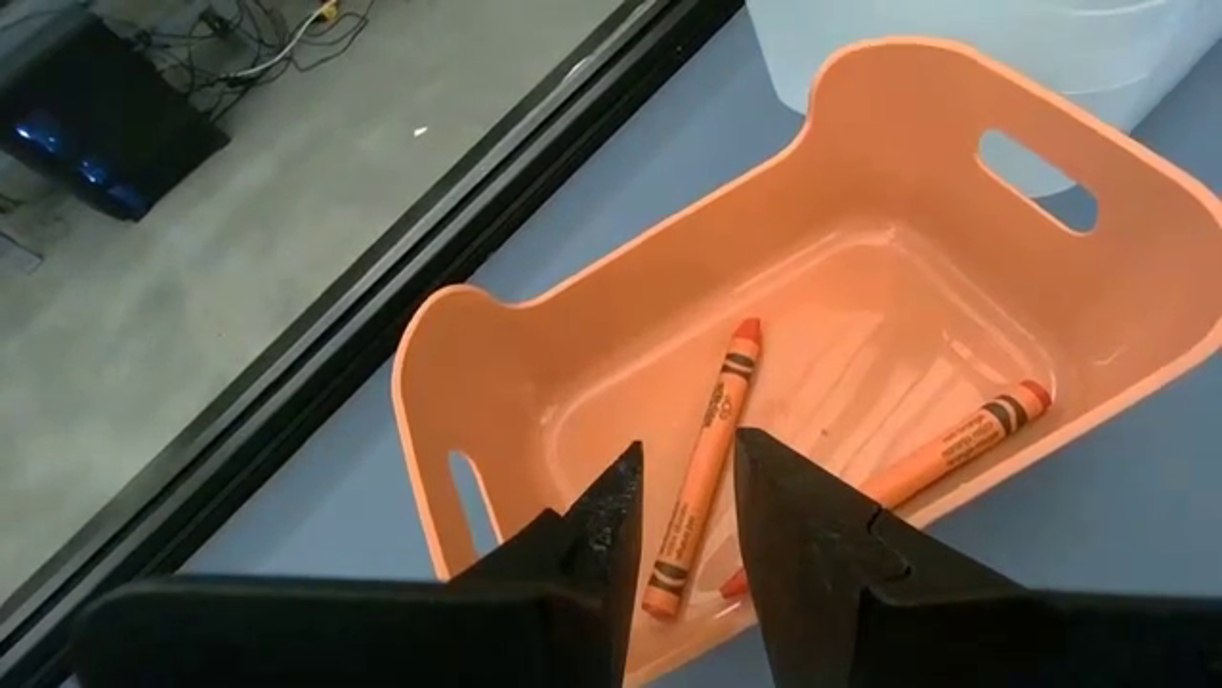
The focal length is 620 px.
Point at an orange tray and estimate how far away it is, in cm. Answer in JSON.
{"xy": [499, 354], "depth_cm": 17.2}
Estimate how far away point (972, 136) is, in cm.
14.7
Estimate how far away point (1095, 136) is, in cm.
12.1
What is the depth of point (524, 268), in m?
0.236
